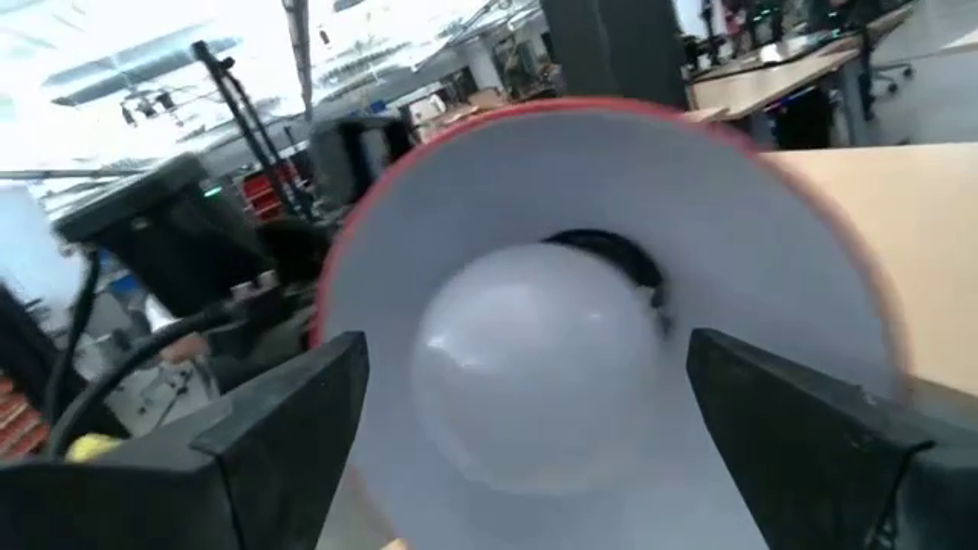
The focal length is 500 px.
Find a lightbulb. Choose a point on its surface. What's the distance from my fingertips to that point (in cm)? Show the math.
Where the fingertips would meet: pixel (535, 358), depth ≈ 10.9 cm
Lightbulb: pixel (535, 367), depth ≈ 11.6 cm
Forward = object depth − fingertip depth = 11.6 − 10.9 = 0.7 cm
Right of the fingertips ≈ 0.1 cm
Down from the fingertips ≈ 0.3 cm
Total distance = √(forward² + right² + down²) = √(0.7² + 0.1² + 0.3²) = 0.8 cm
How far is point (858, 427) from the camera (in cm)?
6.5
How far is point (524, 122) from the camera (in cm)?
11.0
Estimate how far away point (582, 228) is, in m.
0.141
